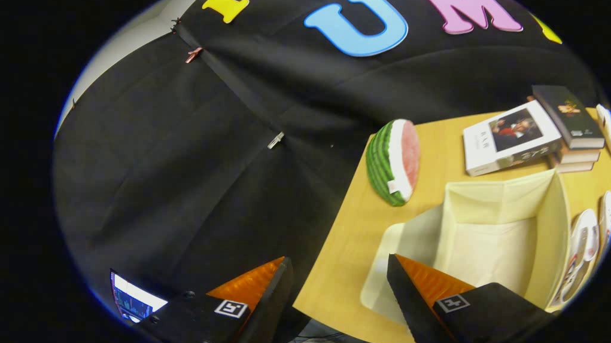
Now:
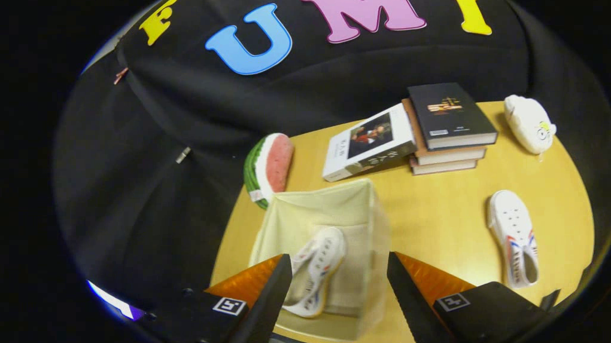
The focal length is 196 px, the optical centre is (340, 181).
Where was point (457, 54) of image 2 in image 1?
[546, 59]
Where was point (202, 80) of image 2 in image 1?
[301, 59]
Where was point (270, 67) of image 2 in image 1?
[386, 49]
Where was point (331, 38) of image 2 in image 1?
[447, 28]
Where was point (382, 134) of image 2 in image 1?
[529, 129]
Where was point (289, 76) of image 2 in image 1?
[407, 61]
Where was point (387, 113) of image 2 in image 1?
[525, 109]
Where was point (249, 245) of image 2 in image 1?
[370, 245]
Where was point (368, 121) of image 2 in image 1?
[505, 114]
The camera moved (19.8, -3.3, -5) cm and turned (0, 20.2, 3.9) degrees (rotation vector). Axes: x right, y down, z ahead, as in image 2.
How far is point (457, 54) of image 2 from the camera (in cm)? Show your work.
In image 1: (546, 59)
Lens distortion: too large to triangulate
Depth ≈ 47.2 cm
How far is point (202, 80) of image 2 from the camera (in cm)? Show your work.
In image 1: (301, 59)
Lens distortion: too large to triangulate
Depth ≈ 57.3 cm
